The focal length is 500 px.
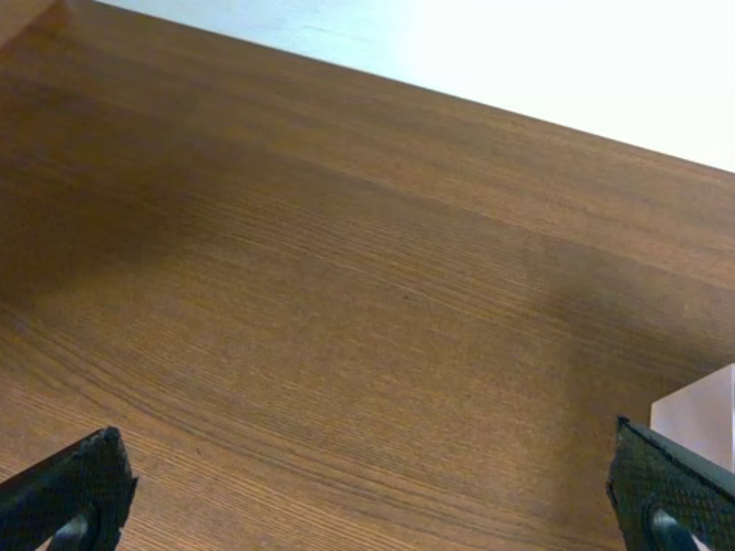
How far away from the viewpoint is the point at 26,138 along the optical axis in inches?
19.58

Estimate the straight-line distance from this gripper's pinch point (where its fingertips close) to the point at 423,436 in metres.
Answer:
0.28

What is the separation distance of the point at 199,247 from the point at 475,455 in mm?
285

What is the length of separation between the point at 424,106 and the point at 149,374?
1.245 ft

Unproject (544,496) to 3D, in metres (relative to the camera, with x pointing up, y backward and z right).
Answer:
(-0.154, -0.342, 0.123)

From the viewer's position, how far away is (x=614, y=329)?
40.8cm

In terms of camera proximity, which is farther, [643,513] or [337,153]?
[337,153]

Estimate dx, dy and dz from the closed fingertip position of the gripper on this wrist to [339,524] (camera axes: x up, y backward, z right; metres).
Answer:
(-0.132, -0.235, -0.019)

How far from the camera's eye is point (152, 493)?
337mm

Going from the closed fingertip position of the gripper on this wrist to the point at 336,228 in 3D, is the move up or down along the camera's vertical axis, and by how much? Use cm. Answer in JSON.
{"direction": "up", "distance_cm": 7.6}

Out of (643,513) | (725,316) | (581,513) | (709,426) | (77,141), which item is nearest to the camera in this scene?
(643,513)

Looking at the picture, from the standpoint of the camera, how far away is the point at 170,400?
36.9 centimetres

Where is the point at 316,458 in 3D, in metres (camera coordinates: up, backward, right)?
(-0.130, -0.352, -0.036)

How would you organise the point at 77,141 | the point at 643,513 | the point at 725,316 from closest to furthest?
the point at 643,513 → the point at 725,316 → the point at 77,141

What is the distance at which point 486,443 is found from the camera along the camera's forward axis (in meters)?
0.36

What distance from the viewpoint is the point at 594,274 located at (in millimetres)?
435

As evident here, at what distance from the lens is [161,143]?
49.9cm

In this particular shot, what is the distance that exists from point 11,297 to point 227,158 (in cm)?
22.0

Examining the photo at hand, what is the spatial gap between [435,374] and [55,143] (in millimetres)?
432

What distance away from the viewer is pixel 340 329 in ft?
1.32

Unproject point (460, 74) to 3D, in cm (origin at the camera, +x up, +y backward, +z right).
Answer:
(21.3, -52.4, 9.8)

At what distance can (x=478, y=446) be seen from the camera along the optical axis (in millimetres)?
359

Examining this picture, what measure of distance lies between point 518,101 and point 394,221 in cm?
20.4

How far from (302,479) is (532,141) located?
1.293 feet

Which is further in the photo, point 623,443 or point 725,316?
point 725,316

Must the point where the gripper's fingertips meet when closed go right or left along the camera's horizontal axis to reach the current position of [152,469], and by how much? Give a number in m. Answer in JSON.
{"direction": "left", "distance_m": 0.150}
